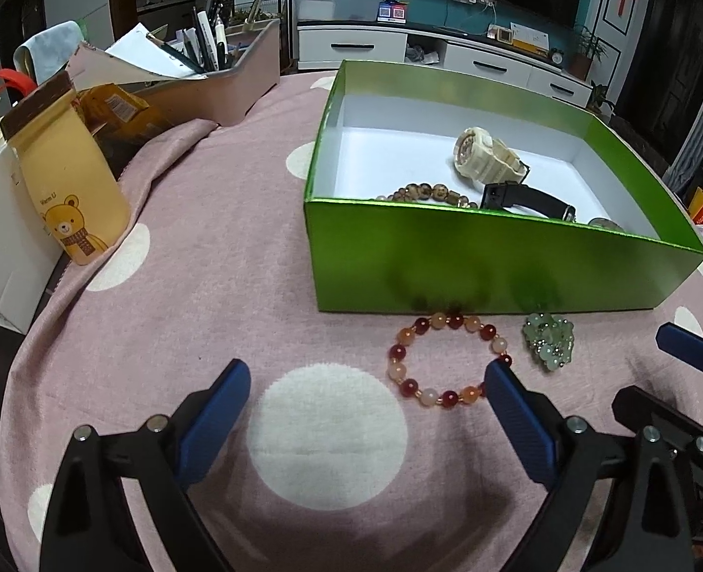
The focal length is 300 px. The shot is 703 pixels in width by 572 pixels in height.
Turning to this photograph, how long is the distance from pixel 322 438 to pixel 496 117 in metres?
0.307

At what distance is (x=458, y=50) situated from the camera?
1.276 meters

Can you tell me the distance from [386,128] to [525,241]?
214 millimetres

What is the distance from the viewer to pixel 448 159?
245 millimetres

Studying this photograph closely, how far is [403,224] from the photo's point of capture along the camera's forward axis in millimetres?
103

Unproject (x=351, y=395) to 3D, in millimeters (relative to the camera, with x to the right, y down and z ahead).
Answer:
(0, 51, 134)

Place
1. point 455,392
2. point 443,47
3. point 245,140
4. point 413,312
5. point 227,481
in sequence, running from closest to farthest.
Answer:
point 227,481 < point 455,392 < point 413,312 < point 245,140 < point 443,47

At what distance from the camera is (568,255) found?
111mm

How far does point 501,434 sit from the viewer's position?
121 mm

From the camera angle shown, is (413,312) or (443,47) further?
(443,47)

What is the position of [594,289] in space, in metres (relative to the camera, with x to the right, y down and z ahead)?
(0.140, 0.004, 0.134)

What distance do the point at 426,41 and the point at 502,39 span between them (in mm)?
583

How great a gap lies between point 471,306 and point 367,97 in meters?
0.211

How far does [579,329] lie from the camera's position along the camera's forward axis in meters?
0.152

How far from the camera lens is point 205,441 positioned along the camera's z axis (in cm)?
7.5

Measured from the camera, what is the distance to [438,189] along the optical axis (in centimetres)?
20.5

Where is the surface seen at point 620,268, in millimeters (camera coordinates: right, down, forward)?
(146, -8, 116)

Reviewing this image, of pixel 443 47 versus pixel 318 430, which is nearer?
pixel 318 430

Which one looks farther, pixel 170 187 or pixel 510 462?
pixel 170 187

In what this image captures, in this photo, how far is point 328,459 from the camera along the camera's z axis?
0.116 meters

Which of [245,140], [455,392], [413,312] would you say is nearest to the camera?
[455,392]

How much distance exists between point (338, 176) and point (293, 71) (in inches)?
69.40

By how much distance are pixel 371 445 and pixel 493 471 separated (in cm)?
6.0
